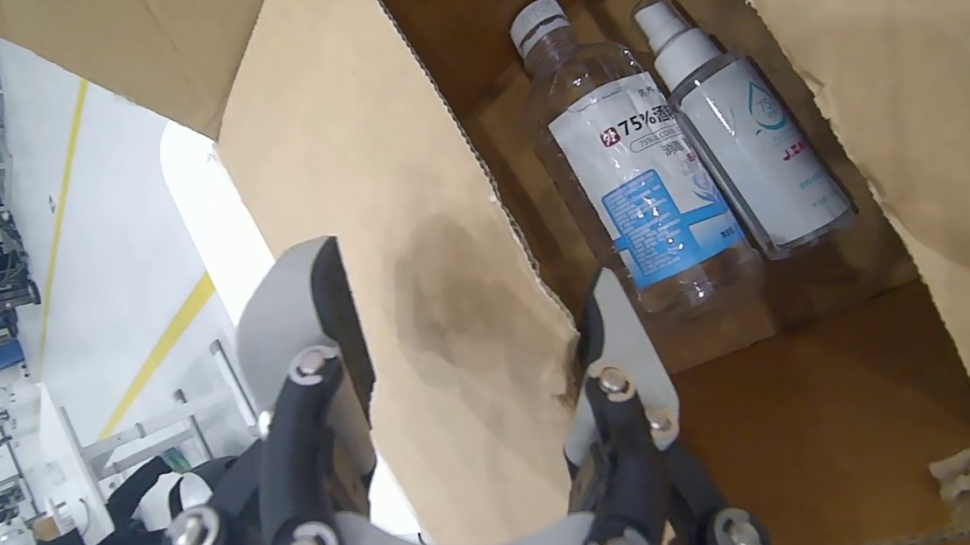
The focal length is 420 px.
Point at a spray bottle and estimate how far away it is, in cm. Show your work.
Location: (765, 152)
Edges: (694, 147), (775, 91)
Apparent size = √((775 - 694)² + (147 - 91)²) = 98 px
Physical size ≈ 4.2 cm
Distance = focal length · physical size / apparent size = 420 · 4.2 / 98 = 18.0 cm
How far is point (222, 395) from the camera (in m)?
1.94
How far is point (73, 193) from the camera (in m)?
2.50
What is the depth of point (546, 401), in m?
0.12
